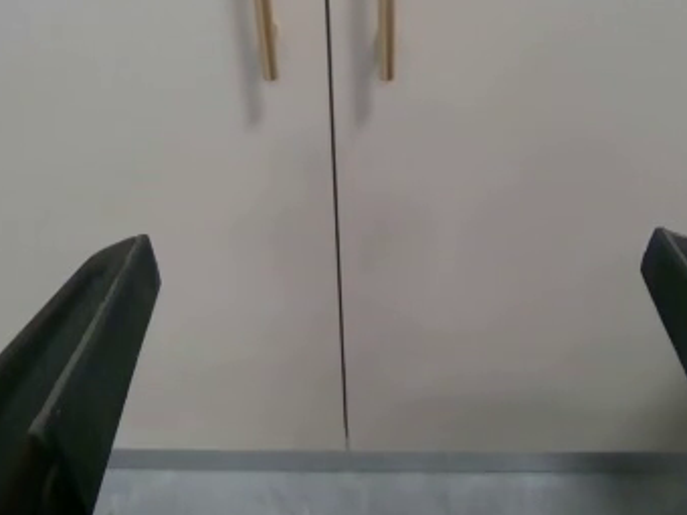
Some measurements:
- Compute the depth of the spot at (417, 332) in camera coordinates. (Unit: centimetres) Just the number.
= 61.0
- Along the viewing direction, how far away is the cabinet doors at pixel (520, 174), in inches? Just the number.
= 20.0
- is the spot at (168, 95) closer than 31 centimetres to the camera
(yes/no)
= no
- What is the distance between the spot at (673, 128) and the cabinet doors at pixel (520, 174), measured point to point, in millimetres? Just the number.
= 114
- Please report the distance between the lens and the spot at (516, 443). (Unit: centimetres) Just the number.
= 70.4
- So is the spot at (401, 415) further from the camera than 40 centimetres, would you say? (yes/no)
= yes
